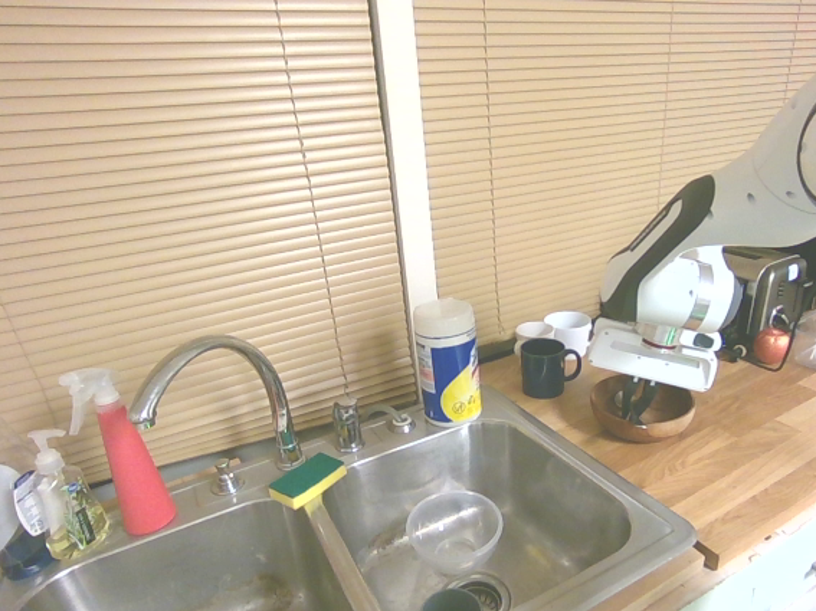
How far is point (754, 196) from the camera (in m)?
0.54
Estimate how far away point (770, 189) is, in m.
0.53
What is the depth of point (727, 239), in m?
0.59
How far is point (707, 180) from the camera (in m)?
0.59
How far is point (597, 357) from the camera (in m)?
0.92
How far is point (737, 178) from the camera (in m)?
0.56
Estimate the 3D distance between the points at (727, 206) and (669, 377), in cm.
39.3
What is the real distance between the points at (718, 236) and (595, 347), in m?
0.35
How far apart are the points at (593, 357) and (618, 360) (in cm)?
3.8
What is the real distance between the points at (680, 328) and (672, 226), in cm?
18.7
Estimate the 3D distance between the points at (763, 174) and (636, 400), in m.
0.49
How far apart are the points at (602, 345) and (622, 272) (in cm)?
20.5
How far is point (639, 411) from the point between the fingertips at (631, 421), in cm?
3.2
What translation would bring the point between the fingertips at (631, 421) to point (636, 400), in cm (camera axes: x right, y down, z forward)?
0.0, -4.0, -3.2
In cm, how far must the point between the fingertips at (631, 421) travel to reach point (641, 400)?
5.3
